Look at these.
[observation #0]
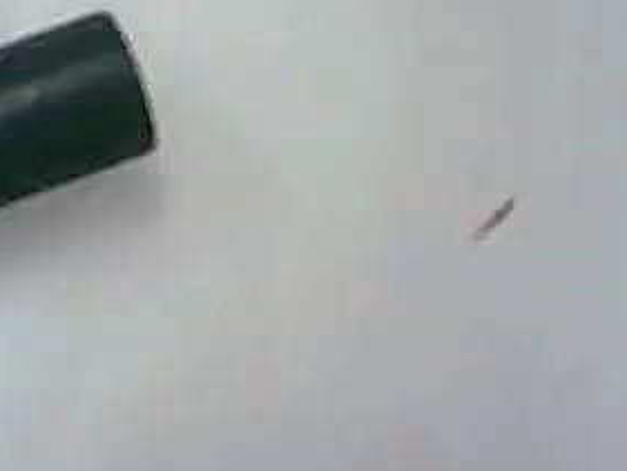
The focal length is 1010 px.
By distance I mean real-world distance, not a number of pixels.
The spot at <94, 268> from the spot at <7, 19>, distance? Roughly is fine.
Approximately 76 mm
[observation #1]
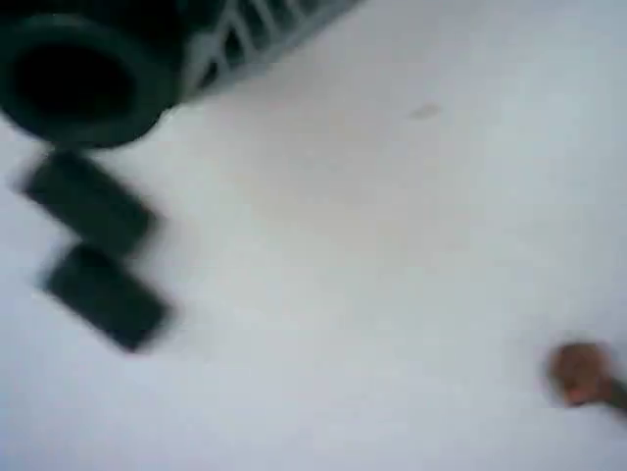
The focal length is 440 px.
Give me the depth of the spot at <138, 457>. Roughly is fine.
Approximately 222 mm
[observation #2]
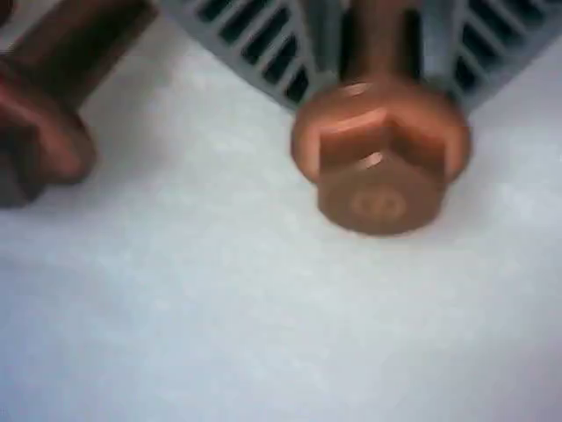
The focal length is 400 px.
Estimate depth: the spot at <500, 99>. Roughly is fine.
Approximately 96 mm
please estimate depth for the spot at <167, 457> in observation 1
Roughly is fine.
Approximately 223 mm
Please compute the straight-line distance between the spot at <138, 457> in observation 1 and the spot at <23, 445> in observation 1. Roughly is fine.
Approximately 60 mm
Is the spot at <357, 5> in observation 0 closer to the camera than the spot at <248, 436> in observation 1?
No
